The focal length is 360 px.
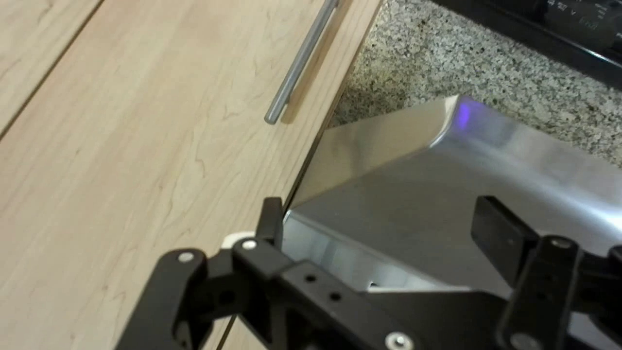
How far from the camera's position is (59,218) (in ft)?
0.980

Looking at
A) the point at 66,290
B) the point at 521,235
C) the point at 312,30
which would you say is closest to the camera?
the point at 521,235

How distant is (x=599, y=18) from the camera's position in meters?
0.737

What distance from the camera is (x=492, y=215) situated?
144 millimetres

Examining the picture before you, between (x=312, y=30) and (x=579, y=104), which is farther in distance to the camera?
(x=579, y=104)

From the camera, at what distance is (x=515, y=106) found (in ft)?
2.521

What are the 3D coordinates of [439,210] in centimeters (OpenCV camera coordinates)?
(9.1, 2.5, 25.7)

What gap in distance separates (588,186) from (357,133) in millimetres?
156

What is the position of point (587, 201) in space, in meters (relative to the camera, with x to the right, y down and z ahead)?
(0.158, 0.015, 0.206)

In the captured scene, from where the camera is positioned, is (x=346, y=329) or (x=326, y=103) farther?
(x=326, y=103)

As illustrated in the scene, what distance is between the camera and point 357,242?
333mm

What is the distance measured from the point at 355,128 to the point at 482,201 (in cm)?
16.3

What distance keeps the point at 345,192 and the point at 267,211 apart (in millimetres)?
145

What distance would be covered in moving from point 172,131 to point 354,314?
300 mm

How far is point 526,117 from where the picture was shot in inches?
30.23

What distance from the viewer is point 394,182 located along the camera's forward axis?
25.0 cm

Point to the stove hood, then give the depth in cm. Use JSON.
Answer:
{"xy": [413, 209], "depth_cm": 26.8}

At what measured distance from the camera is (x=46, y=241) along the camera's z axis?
0.962ft
